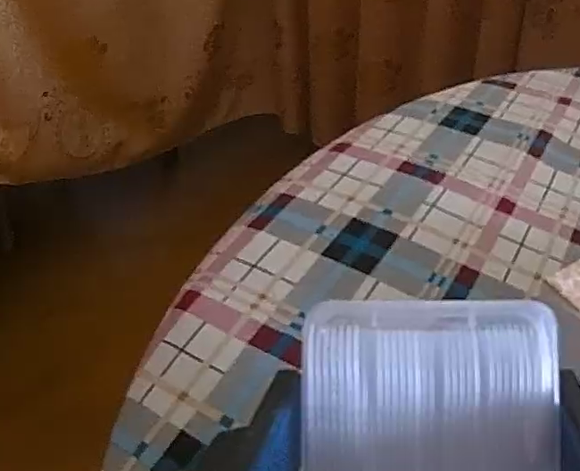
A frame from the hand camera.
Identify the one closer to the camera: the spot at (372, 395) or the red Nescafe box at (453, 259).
No red Nescafe box in view, so I can't say.

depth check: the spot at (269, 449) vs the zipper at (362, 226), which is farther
I don't see the zipper anywhere in the frame.

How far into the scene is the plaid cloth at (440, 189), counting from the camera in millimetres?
approximately 228 millimetres

